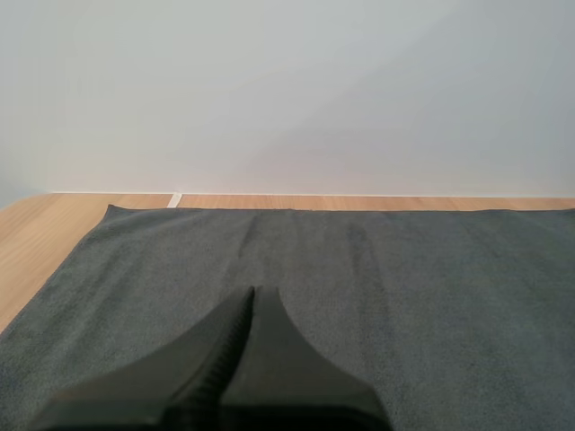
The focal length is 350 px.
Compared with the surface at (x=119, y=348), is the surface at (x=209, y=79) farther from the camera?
Yes.
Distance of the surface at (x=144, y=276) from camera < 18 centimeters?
No.
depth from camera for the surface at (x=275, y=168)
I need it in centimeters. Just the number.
47.4
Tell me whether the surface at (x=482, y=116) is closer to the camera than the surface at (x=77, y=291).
No.
